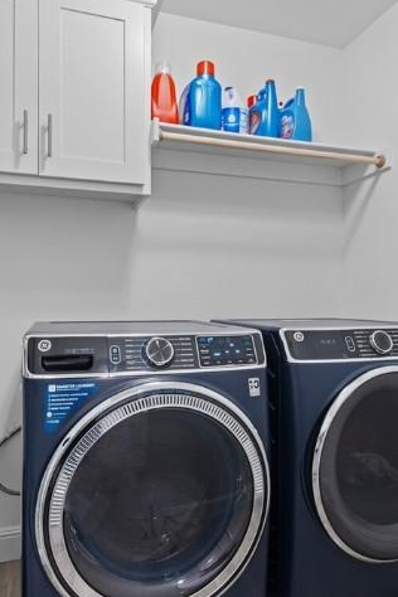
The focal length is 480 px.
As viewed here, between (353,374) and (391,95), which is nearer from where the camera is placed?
(353,374)

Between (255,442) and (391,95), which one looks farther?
(391,95)

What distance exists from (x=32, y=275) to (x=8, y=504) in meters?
0.97

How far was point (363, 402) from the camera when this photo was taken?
1.55 meters

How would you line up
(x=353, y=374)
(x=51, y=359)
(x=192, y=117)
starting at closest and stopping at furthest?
(x=51, y=359) → (x=353, y=374) → (x=192, y=117)

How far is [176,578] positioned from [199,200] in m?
1.59

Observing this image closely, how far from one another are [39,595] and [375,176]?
7.03 ft

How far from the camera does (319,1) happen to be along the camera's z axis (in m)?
2.20

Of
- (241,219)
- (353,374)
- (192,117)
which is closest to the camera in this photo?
(353,374)

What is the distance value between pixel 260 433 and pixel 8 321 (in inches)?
47.4

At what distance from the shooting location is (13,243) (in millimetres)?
2017

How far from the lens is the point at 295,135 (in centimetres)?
219

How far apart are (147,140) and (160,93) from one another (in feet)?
1.02

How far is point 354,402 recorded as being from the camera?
150 centimetres

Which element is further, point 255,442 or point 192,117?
point 192,117

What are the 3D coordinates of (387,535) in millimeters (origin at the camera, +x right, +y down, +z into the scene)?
(594, 749, 1533)

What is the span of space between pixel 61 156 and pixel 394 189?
58.4 inches

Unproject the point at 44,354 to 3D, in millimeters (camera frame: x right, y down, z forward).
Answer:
(-394, 142, 1210)

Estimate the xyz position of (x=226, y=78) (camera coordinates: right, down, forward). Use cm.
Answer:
(13, -110, 236)

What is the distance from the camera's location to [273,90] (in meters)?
2.18

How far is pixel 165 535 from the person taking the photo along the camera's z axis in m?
1.33

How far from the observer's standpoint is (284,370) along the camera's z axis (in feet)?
4.94

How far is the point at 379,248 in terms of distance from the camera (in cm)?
230
